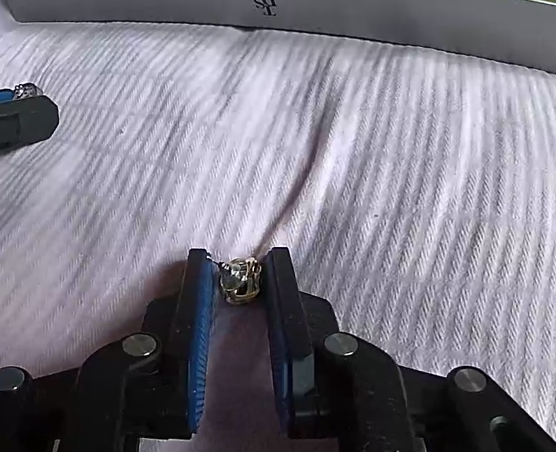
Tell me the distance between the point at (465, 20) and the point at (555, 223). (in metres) About 0.084 m, straight-line.
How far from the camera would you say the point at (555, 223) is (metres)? Close to 0.099 m.
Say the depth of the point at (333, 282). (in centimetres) The point at (333, 282) sits about 10.8 cm away.
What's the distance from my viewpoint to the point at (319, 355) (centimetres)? About 8.0 cm from the camera.
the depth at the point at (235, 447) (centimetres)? Depth: 9.1 cm.
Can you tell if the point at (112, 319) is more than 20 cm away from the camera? no
